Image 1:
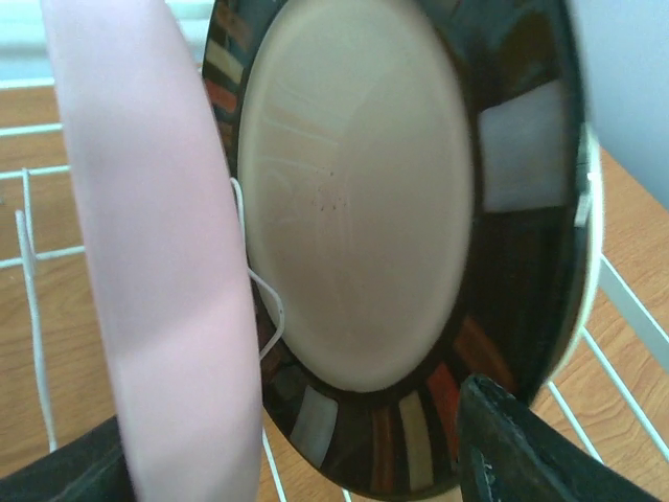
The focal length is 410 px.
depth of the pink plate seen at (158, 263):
7 centimetres.
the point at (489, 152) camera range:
9 centimetres.
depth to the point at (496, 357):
10 centimetres.
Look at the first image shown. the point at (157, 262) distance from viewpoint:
7 centimetres.
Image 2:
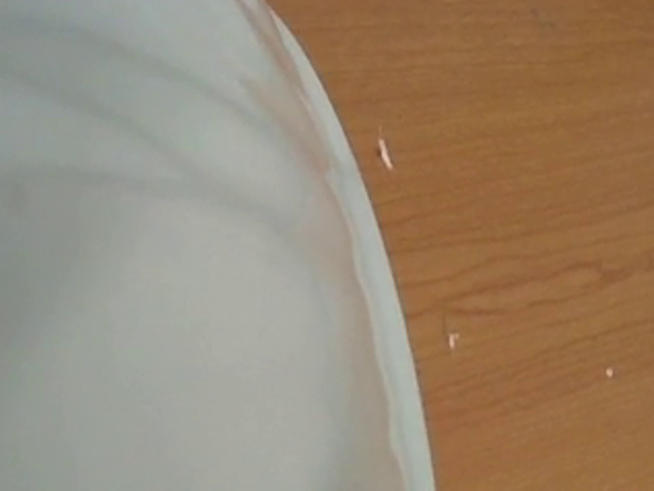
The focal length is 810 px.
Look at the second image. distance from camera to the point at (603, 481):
32 centimetres.
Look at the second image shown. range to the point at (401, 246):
32 centimetres.
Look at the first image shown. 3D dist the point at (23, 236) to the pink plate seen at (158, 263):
24 centimetres.
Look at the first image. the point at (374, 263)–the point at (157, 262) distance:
9 centimetres.
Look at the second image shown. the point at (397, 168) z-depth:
33 centimetres.
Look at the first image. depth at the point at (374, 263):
14 centimetres.
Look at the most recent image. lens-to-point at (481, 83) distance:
37 centimetres.
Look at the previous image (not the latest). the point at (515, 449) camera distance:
7 centimetres.
